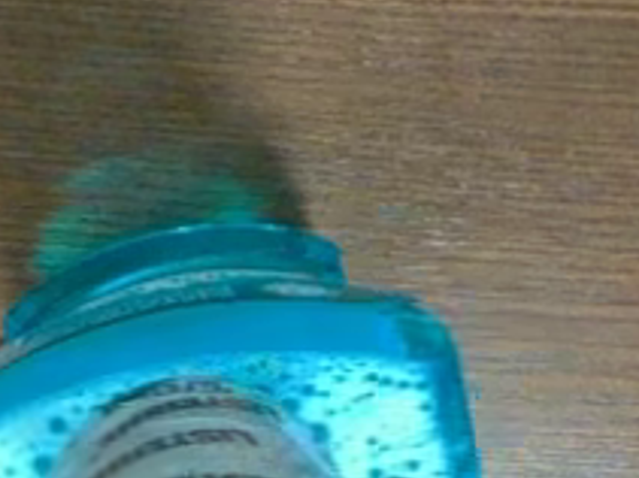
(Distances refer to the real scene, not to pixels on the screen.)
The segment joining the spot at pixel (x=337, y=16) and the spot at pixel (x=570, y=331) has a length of 100 millimeters.
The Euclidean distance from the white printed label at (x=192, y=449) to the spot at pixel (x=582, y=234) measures 192 millimeters.
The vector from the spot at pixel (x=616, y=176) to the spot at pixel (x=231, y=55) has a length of 103 millimeters.
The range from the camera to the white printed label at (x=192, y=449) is 88 millimeters.
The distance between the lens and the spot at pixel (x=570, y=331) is 265 millimeters.
